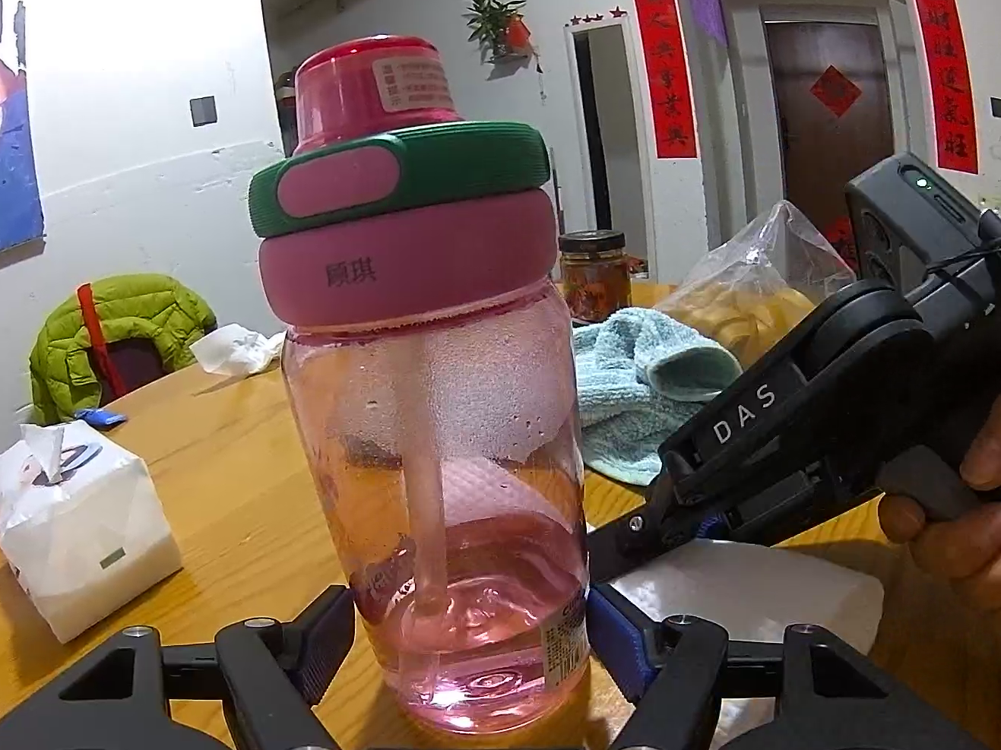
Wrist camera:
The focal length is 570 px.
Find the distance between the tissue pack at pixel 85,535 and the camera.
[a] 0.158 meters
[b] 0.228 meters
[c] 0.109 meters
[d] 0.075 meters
[b]
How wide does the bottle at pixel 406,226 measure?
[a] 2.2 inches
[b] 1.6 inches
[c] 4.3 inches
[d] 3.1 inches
[a]
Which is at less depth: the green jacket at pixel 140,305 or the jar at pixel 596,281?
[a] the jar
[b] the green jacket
[a]
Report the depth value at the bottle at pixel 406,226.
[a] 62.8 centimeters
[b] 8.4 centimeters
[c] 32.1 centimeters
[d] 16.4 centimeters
[b]
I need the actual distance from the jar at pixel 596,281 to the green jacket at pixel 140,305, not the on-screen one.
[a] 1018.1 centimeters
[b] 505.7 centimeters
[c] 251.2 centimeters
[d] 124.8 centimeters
[d]
